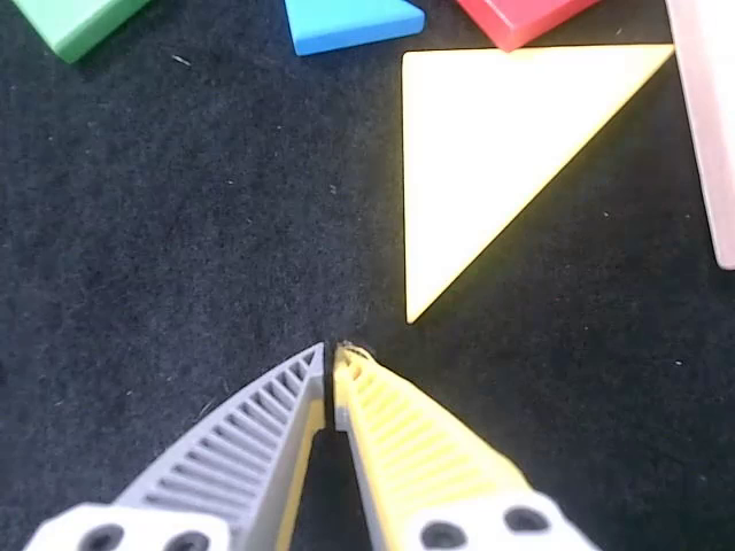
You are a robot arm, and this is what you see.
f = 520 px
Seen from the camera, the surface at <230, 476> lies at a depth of 9 centimetres.
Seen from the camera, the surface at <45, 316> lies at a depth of 16 centimetres.
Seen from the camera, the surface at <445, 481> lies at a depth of 9 centimetres.
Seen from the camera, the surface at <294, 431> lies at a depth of 10 centimetres.
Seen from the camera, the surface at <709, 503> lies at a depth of 13 centimetres.
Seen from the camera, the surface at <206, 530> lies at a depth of 7 centimetres.
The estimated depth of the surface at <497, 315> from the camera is 15 centimetres.
